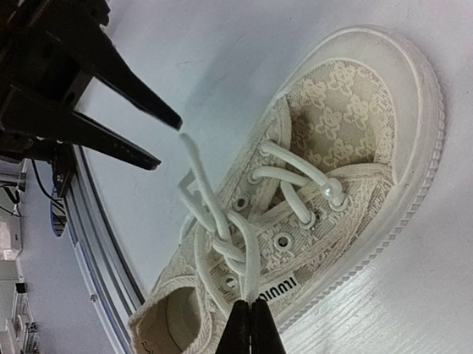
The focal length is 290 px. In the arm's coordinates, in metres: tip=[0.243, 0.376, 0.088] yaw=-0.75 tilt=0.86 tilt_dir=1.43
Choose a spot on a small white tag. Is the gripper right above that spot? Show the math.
Small white tag: at (285, 285)
Where the gripper would land: (305, 286)
Error right in the picture ≈ -0.008 m
Error up in the picture ≈ 0.001 m
Picture right, in the arm's axes = (cos(yaw), sin(yaw)) = (cos(-0.75), sin(-0.75)) = (0.732, -0.682)
Picture up, in the arm's axes = (-sin(yaw), cos(yaw)) = (0.682, 0.732)
Move = error right × picture right + error up × picture up = -0.008 × (0.732, -0.682) + 0.001 × (0.682, 0.732) = (-0.005, 0.006) m
Target = tip + move = (0.243, 0.376) + (-0.005, 0.006) = (0.238, 0.382) m
Distance to move = √((-0.005)² + 0.006²) = 0.008 m
Lined up (within 0.02 m)? 0.008 < 0.02, so yes
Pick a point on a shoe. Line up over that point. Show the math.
Shoe: at (332, 172)
Where the gripper would land: (305, 286)
Error right in the picture ≈ 0.016 m
Error up in the picture ≈ 0.052 m
Picture right, in the arm's axes = (cos(yaw), sin(yaw)) = (cos(-0.75), sin(-0.75)) = (0.732, -0.682)
Picture up, in the arm's axes = (-sin(yaw), cos(yaw)) = (0.682, 0.732)
Move = error right × picture right + error up × picture up = 0.016 × (0.732, -0.682) + 0.052 × (0.682, 0.732) = (0.047, 0.027) m
Target = tip + move = (0.243, 0.376) + (0.047, 0.027) = (0.290, 0.403) m
Distance to move = √(0.047² + 0.027²) = 0.054 m
Lined up before moving (within 0.02 m)? 0.054 ≥ 0.02, so no
